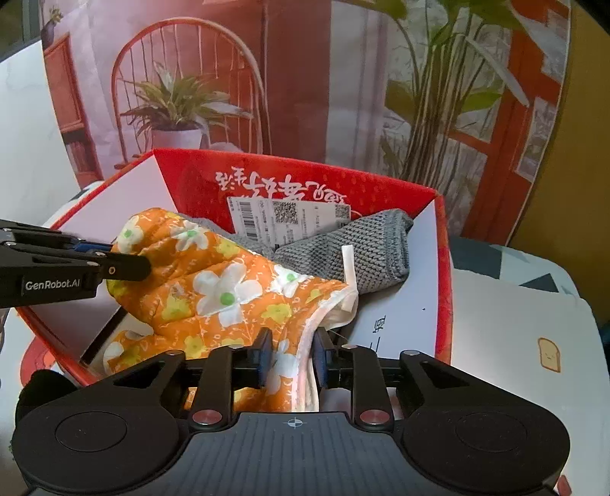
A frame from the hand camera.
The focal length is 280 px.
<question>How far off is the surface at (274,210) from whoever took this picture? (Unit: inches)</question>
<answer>10.9 in</answer>
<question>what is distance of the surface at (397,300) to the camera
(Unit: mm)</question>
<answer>181 mm</answer>
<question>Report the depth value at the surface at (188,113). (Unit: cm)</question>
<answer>50.0 cm</answer>
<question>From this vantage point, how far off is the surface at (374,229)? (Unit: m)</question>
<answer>0.197 m</answer>
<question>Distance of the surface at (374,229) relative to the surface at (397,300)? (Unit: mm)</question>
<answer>53 mm</answer>
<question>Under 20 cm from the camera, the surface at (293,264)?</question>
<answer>Nope</answer>
